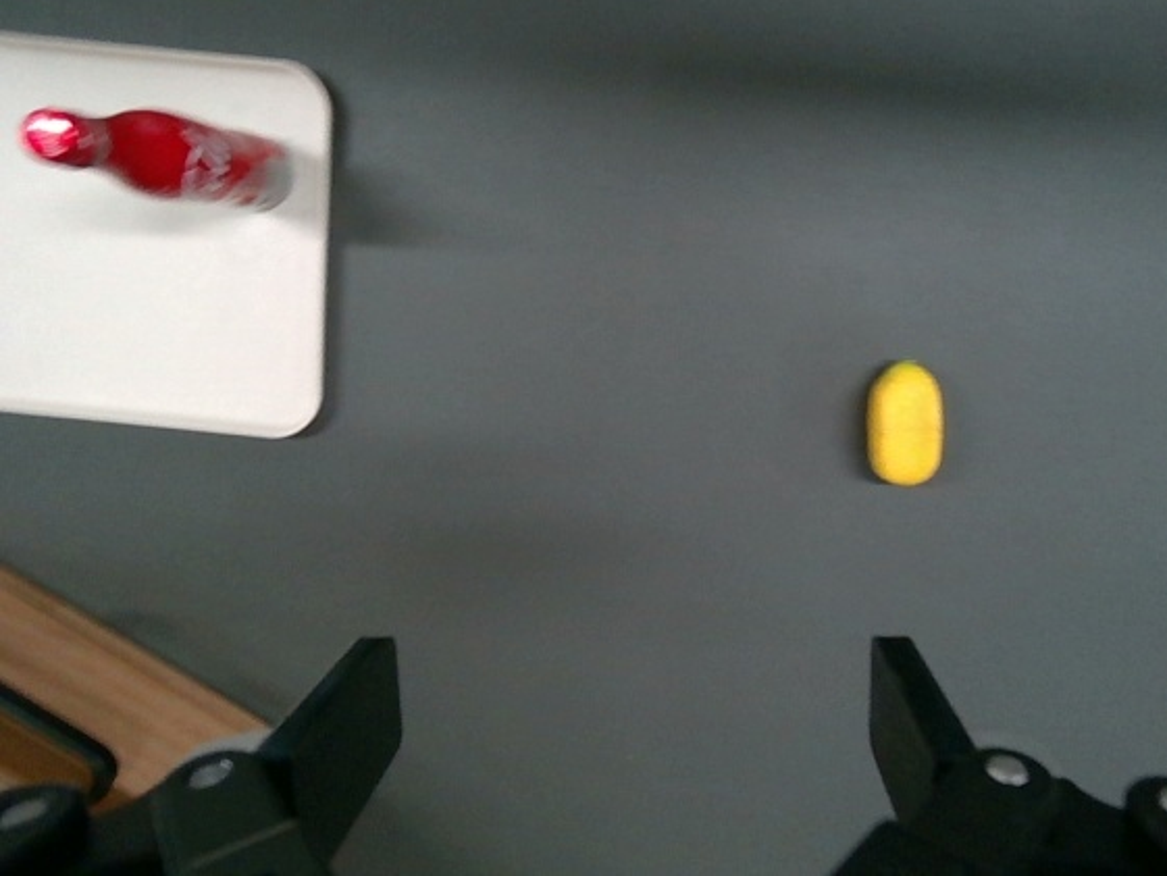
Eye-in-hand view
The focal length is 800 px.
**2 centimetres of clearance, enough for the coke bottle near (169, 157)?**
no

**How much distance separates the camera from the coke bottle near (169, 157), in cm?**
44.4 centimetres

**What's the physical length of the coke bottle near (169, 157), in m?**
0.168 metres

